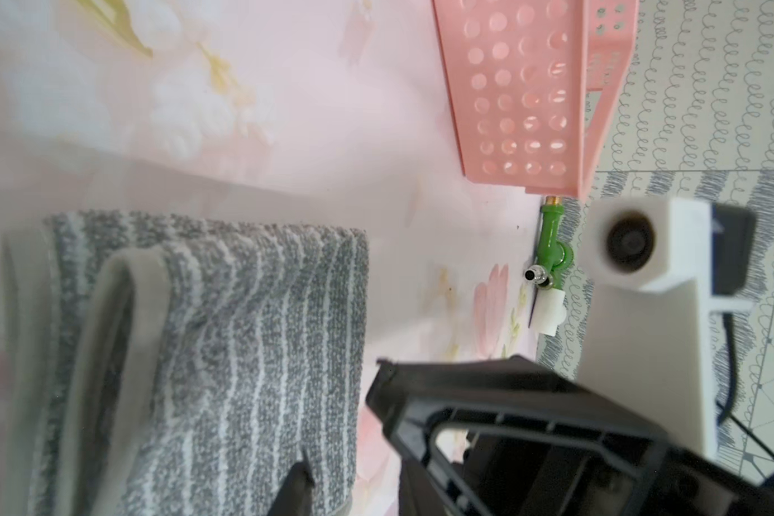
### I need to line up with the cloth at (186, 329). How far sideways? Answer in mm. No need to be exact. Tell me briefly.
Just about 47 millimeters left.

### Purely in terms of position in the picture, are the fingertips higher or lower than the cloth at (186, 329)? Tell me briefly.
The fingertips are lower in the picture.

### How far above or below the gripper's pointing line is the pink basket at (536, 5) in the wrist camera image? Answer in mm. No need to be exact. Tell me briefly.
About 114 millimeters up.

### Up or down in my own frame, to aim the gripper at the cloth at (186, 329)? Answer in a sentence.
Go up.

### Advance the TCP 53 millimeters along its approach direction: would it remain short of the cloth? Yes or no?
no

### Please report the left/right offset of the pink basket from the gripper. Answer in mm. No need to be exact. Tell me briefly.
95 millimeters right, approximately.

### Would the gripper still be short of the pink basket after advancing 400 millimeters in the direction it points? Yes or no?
no

